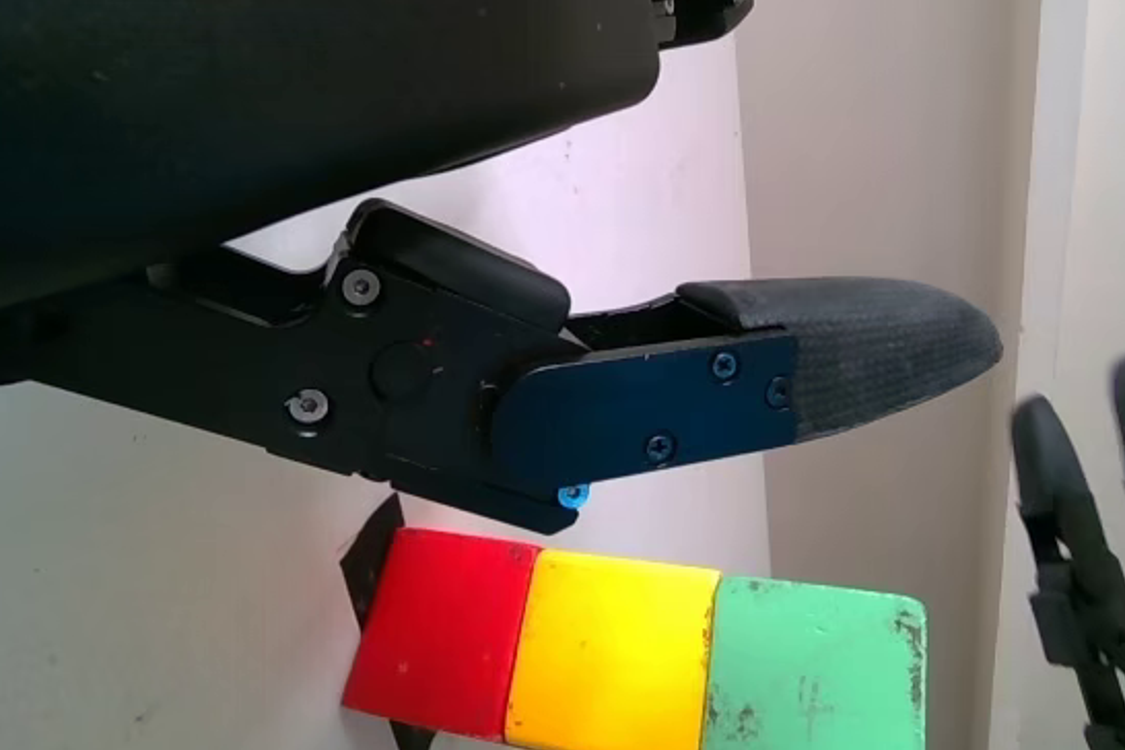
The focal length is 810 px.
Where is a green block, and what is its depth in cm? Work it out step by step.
Position in the image: (819, 666)
Edges: (709, 675), (924, 680)
Size in the image = sqrt((924 - 709)^2 + (680 - 675)^2) = 215 px
Physical size ≈ 5.0 cm
Depth = focal length * physical size / size in the image = 810 * 5.0 / 215 = 18.8 cm
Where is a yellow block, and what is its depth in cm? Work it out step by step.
Position in the image: (612, 662)
Edges: (517, 651), (705, 674)
Size in the image = sqrt((705 - 517)^2 + (674 - 651)^2) = 189 px
Physical size ≈ 4.8 cm
Depth = focal length * physical size / size in the image = 810 * 4.8 / 189 = 20.6 cm
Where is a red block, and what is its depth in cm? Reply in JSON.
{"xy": [433, 666], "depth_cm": 21.0}
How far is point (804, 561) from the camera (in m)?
0.732
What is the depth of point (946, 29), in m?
0.525
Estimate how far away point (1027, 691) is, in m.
0.711
